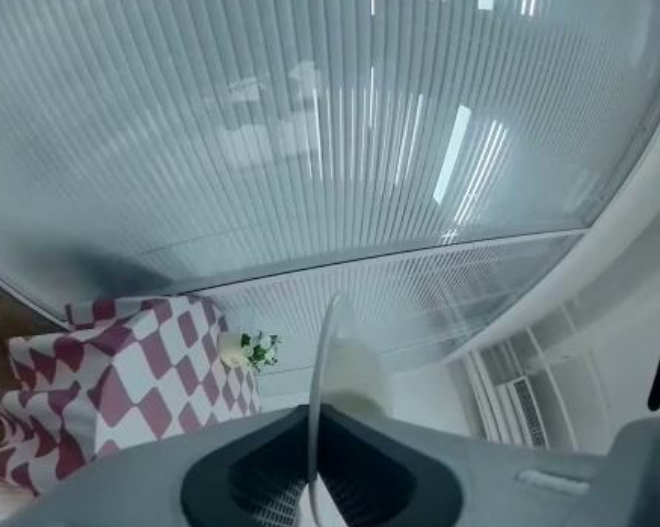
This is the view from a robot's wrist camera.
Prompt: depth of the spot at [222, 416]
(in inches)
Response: 19.9

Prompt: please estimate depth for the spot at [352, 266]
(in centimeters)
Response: 66.4

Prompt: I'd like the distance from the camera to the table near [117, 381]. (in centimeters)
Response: 23.1

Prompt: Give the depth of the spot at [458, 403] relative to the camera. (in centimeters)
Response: 235.5

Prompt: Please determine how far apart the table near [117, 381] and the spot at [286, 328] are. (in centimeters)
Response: 73.7

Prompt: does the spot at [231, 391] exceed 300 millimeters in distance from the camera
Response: yep

